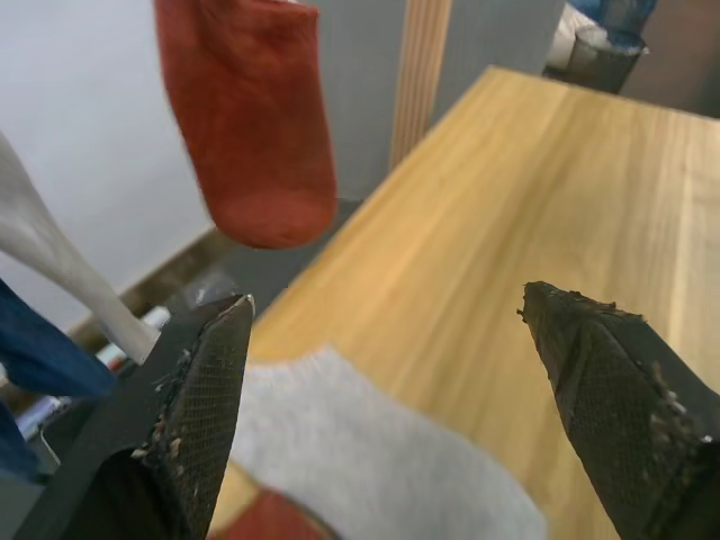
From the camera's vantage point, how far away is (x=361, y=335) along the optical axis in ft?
0.908

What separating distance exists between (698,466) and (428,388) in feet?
0.672

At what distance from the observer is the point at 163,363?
6.8cm

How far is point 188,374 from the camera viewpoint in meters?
0.066

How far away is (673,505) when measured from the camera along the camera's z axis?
0.060m

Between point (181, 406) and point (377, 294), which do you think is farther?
point (377, 294)

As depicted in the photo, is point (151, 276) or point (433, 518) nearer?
point (433, 518)

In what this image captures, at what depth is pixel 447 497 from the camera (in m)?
0.212

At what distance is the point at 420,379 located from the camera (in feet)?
0.853

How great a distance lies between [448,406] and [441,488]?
0.154 feet

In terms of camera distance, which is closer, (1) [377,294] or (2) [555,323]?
(2) [555,323]

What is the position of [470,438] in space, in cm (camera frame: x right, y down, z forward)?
(6.3, 9.3, 23.8)

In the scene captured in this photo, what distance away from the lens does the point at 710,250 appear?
13.12 inches

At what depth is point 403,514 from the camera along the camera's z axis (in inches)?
8.19

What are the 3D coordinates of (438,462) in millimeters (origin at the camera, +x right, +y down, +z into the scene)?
(42, 100, 226)

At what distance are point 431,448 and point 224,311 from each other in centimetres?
18.2

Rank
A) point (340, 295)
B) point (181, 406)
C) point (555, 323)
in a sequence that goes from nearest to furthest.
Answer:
point (181, 406)
point (555, 323)
point (340, 295)

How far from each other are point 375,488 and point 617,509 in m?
0.165

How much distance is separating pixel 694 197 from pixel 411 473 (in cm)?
35.0

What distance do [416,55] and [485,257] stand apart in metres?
0.268

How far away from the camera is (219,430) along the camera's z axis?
7.9 cm

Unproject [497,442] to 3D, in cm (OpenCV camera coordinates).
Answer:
(7.7, 9.5, 23.7)

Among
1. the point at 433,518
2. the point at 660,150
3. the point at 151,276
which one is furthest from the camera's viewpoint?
the point at 151,276
